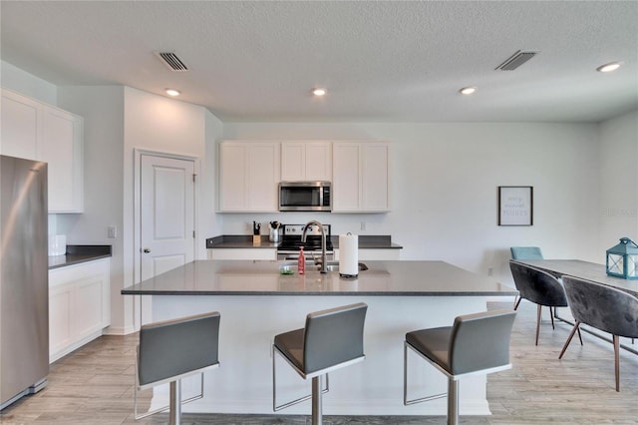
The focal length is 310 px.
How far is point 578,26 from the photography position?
2078 mm

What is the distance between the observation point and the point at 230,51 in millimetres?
2439

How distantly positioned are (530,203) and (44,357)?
5.66 m

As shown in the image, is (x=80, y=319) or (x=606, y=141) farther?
(x=606, y=141)

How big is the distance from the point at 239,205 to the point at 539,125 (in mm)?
4445

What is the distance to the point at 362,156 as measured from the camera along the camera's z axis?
4.15m

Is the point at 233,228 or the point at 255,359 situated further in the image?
the point at 233,228

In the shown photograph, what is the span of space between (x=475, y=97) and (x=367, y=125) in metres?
1.46

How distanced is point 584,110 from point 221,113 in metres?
4.62

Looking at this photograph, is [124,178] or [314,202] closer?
[124,178]

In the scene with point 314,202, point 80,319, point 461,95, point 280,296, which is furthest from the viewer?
point 314,202

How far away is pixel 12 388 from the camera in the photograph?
6.53ft

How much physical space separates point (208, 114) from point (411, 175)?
115 inches

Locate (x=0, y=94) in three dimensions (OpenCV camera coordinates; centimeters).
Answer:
(-247, -92, 237)

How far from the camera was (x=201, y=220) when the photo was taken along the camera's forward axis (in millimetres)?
3814

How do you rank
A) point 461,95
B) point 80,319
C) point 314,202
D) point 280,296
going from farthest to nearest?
point 314,202 → point 461,95 → point 80,319 → point 280,296

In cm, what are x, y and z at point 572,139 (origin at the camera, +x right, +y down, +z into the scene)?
(368, -106, 442)

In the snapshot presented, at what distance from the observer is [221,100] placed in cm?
352

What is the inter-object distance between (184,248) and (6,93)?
203 centimetres

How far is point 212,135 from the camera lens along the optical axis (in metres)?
4.14

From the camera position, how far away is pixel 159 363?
1.30 m

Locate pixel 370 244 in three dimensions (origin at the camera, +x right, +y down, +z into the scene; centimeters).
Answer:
(71, 45, 425)

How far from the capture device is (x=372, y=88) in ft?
10.4
